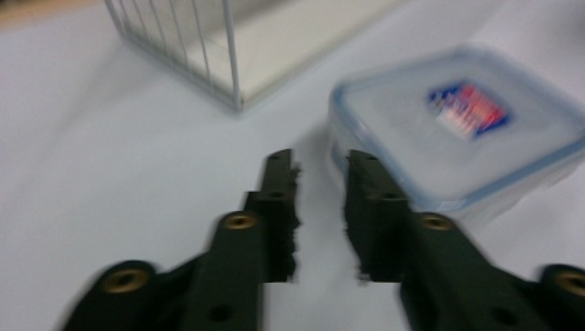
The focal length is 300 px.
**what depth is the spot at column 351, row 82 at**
approx. 16.0 cm

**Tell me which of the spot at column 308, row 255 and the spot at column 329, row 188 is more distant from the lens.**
the spot at column 329, row 188

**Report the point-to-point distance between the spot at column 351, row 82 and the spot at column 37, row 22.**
approx. 30.2 cm

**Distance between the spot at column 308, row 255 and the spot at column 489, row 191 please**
approx. 8.7 cm

